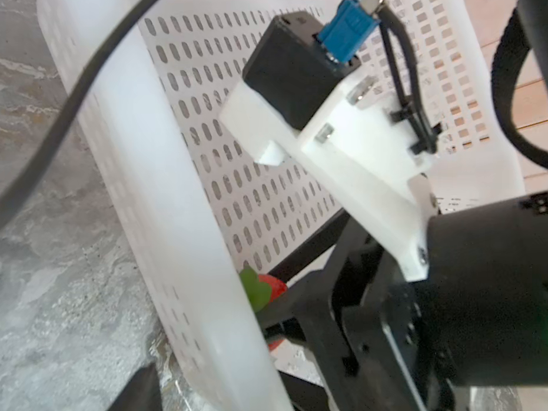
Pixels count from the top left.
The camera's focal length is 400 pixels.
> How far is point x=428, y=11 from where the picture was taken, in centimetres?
31.4 centimetres.
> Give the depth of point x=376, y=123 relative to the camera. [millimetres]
129 millimetres.
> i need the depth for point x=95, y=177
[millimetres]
184 millimetres.
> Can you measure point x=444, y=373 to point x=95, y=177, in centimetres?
15.9 centimetres.
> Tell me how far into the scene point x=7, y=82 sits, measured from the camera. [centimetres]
16.1 centimetres.
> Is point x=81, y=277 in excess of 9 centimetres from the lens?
Yes.
